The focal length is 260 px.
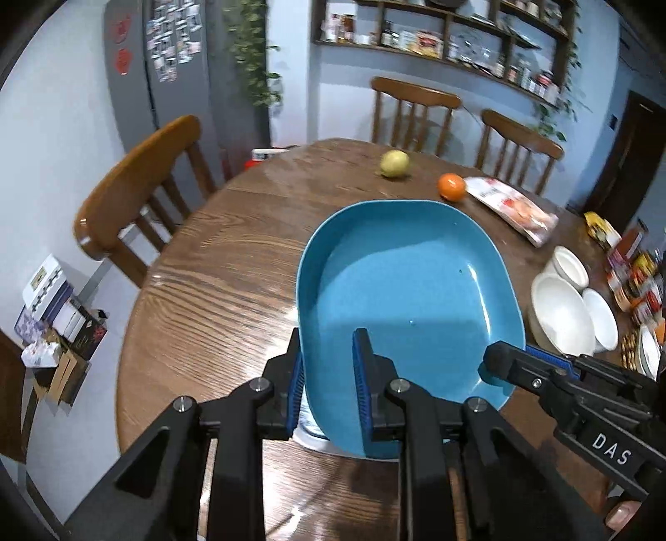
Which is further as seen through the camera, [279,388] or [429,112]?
[429,112]

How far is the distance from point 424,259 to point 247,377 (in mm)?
207

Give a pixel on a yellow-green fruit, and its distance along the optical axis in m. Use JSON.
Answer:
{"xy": [394, 164], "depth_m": 0.474}

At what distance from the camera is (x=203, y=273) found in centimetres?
32.3

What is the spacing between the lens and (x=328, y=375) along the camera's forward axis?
4.52 inches

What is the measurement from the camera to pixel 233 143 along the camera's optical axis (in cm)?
110.5

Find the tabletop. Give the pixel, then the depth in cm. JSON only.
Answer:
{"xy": [217, 266], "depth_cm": 33.2}

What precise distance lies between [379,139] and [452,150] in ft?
1.44

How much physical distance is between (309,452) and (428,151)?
4.920 ft

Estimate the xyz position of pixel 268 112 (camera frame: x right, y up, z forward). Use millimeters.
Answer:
(-387, 936, 1243)

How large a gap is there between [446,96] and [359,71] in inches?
20.03

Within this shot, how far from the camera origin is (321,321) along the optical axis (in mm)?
126

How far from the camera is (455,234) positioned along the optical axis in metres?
0.15

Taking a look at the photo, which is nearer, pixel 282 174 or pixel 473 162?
pixel 282 174

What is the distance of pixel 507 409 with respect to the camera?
217 mm

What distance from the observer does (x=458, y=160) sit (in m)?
1.29

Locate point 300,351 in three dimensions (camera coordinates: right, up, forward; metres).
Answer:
(-0.014, -0.032, 0.099)

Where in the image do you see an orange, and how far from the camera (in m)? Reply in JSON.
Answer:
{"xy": [452, 187], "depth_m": 0.439}

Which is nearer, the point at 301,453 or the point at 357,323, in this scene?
the point at 357,323

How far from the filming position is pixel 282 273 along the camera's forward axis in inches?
13.05
